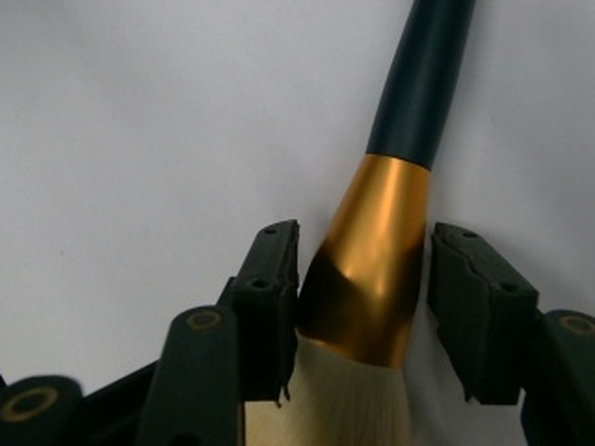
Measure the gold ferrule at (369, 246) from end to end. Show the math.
Actual size ≈ 4.0 cm
Edge pixels: (345, 355), (389, 157)
Size in the image = √((389 - 345)² + (355 - 157)²) = 203 px
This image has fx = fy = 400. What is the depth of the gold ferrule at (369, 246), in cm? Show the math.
Distance = focal length · actual size / size in the image = 400 · 4.0 / 203 = 7.9 cm
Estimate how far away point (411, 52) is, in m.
0.083
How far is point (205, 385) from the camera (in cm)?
5.1
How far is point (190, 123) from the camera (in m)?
0.121
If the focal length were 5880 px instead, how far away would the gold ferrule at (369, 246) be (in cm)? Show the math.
Distance = focal length · actual size / size in the image = 5880 · 4.0 / 203 = 115.9 cm
